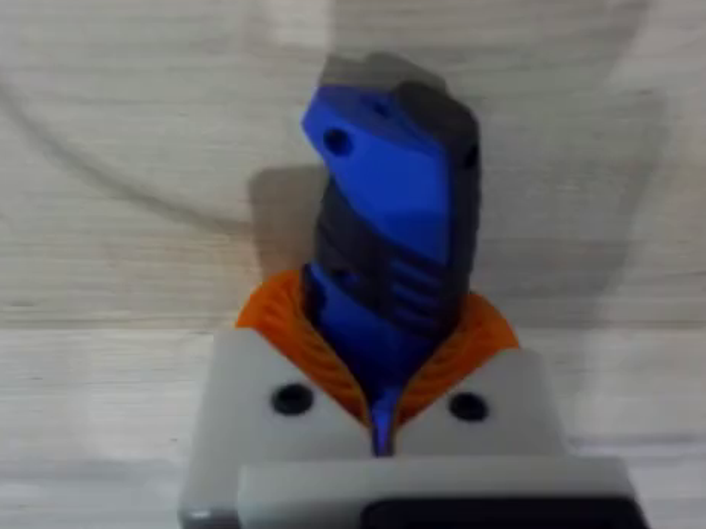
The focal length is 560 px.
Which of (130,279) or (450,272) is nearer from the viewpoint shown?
(450,272)

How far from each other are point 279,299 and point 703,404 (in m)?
0.212

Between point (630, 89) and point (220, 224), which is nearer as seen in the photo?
point (630, 89)

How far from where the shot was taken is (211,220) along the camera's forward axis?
0.180 m

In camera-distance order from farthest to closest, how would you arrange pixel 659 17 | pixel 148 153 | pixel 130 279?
pixel 130 279
pixel 148 153
pixel 659 17

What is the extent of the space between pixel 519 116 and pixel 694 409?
18.9cm

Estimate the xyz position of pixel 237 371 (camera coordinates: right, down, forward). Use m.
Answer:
(-0.031, 0.029, 0.153)

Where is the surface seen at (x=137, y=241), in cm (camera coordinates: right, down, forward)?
(-7.0, -0.8, 18.4)

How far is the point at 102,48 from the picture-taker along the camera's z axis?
0.143m

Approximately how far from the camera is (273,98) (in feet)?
0.504

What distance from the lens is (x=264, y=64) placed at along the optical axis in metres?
0.148

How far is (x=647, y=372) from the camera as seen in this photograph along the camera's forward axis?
9.50 inches

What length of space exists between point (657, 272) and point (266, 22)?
0.527 ft

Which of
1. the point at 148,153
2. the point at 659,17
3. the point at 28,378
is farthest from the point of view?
the point at 28,378

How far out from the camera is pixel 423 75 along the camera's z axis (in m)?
0.151

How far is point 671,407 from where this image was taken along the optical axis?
0.852ft

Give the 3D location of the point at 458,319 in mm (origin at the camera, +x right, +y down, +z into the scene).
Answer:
(33, 17, 172)

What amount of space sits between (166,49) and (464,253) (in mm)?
98

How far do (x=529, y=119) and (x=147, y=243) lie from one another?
12.6 cm

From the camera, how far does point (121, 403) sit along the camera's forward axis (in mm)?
240

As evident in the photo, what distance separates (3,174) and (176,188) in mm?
49

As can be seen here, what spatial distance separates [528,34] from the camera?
144 mm

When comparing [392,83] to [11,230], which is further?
[11,230]
